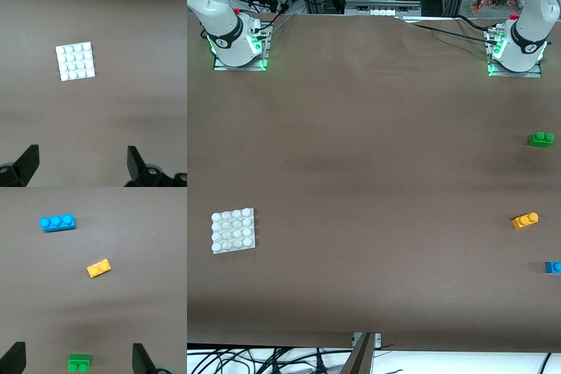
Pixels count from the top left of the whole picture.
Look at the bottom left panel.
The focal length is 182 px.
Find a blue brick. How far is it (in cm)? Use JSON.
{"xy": [57, 223], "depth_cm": 49.4}
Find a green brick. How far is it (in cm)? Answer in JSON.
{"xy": [78, 363], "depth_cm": 52.1}
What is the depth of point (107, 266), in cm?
50.5
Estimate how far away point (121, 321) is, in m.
0.55
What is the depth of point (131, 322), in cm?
55.3
